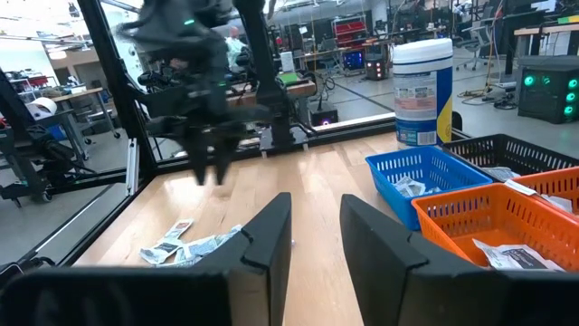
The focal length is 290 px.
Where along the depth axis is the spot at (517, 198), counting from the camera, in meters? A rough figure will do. Roughly 0.33 m.
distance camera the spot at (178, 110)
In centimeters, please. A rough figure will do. That's 35 cm.
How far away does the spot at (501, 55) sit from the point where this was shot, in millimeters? The depth is 3348 mm.
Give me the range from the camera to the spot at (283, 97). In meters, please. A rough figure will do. I'd estimate 0.71 m.
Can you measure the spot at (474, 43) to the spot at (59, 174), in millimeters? I'd say 5162 mm.
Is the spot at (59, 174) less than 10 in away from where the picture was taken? no
